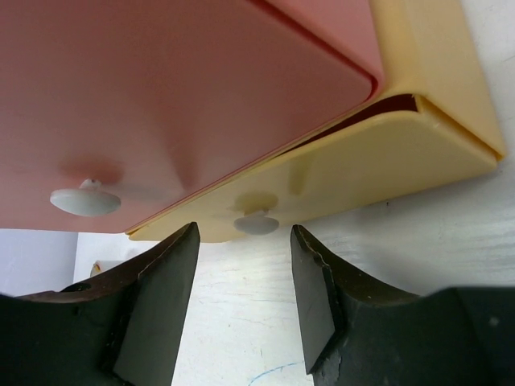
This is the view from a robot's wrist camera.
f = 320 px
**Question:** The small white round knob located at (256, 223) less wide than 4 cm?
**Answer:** yes

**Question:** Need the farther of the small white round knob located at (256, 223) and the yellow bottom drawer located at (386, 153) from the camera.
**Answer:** the small white round knob

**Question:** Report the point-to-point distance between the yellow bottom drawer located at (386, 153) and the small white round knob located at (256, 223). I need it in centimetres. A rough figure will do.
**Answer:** roughly 7 cm

